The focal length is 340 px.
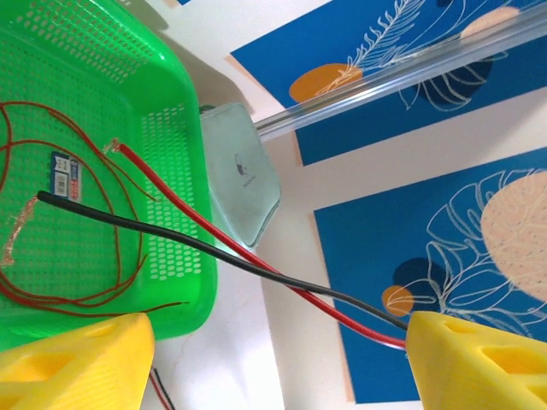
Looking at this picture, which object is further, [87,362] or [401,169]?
[401,169]

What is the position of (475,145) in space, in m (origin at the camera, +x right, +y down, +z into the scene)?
(0.402, -0.118, 0.665)

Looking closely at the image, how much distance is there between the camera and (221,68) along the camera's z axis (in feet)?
2.03

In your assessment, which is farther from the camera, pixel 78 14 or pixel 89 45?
pixel 89 45

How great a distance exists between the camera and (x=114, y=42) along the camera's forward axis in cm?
41.4

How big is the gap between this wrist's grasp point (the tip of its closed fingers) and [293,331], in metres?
0.72

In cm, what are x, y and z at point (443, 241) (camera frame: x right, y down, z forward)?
(33.7, 7.3, 66.7)

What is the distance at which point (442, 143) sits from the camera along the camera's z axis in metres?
0.69

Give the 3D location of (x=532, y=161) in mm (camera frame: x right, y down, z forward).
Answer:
(485, -82, 624)

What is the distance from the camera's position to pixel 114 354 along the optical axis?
75mm

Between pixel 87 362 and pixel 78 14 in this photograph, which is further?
pixel 78 14

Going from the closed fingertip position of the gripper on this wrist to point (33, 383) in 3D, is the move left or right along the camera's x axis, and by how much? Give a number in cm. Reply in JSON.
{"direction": "left", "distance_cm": 4.5}

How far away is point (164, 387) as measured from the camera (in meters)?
0.42

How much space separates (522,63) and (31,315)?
0.87 meters

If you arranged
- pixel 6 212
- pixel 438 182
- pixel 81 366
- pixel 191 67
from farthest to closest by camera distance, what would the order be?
pixel 438 182 > pixel 191 67 > pixel 6 212 > pixel 81 366

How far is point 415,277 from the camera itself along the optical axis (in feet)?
2.22

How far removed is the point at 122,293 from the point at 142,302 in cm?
2.7

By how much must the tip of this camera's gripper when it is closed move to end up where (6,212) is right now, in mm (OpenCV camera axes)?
(-250, -28, 215)

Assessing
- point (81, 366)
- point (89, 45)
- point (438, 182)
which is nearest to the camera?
point (81, 366)

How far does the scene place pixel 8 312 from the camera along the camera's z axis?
289 mm

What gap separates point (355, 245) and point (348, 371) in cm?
26.7

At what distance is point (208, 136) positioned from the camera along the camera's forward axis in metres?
0.51

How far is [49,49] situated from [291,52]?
15.04 inches

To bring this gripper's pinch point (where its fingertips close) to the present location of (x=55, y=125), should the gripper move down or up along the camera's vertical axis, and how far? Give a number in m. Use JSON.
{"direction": "up", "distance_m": 0.125}

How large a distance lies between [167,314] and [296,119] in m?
0.57

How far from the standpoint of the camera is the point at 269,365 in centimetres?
66.4

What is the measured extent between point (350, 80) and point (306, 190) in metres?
0.26
